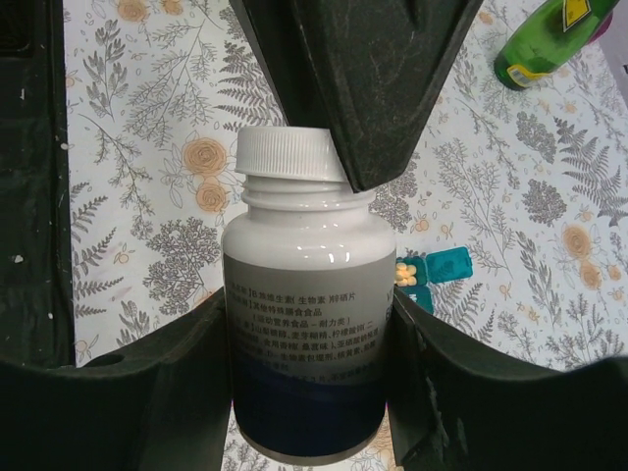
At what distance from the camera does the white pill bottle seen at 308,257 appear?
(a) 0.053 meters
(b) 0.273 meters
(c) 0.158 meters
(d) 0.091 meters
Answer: (d)
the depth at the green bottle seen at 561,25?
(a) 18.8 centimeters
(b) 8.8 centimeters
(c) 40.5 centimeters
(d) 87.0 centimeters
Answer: (c)
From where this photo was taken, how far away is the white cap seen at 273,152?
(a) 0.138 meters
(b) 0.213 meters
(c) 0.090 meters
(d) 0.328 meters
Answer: (c)
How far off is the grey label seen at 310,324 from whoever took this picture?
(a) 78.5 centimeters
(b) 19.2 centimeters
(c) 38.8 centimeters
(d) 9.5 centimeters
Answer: (d)
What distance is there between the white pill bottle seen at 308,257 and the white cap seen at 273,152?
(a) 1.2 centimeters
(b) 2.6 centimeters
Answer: (b)
